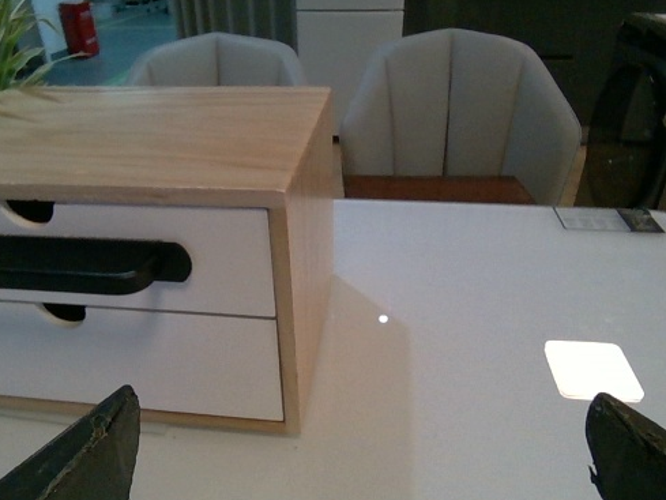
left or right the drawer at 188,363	left
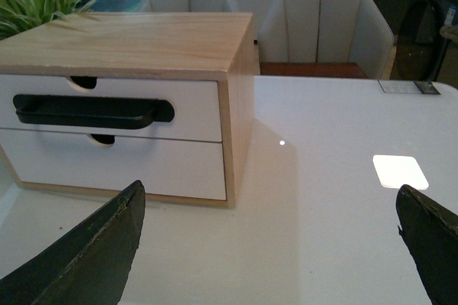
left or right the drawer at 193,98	left
